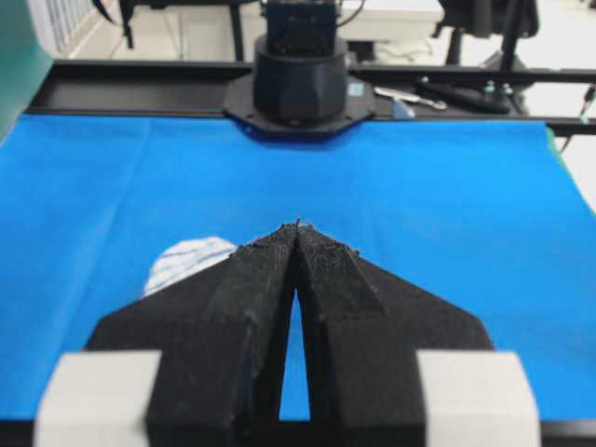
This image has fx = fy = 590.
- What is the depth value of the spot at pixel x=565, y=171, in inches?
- Approximately 27.1 inches.
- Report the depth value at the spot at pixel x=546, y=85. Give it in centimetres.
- Approximately 92.4 centimetres.
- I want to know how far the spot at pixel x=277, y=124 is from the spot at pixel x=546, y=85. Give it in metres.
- Approximately 0.459 metres.
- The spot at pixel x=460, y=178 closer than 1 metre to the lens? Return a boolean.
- True
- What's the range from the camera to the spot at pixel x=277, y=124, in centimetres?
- Approximately 75.3 centimetres.
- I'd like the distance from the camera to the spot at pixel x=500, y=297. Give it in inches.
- Approximately 4.2 inches.
